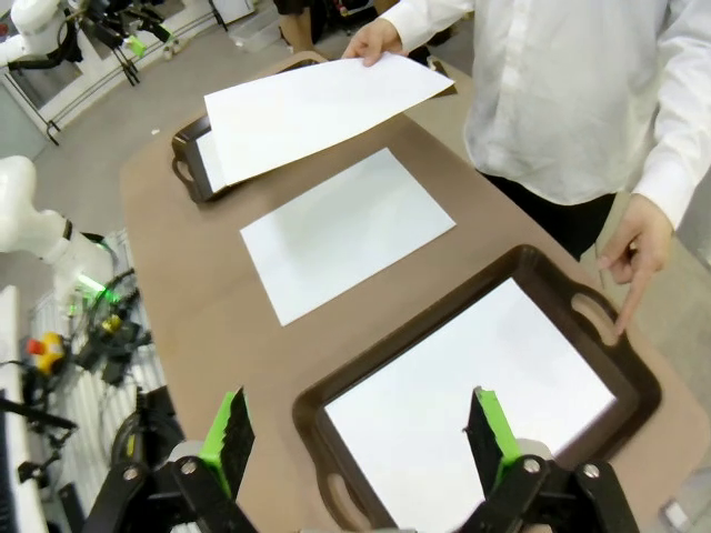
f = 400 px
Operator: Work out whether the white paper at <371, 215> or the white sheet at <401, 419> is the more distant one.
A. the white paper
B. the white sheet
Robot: A
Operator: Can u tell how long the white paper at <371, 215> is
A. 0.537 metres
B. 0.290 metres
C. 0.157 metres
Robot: B
